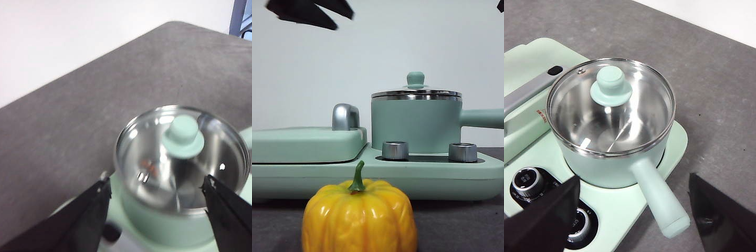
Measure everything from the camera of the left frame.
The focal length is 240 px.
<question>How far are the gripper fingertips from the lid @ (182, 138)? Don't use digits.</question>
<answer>Fourteen centimetres</answer>
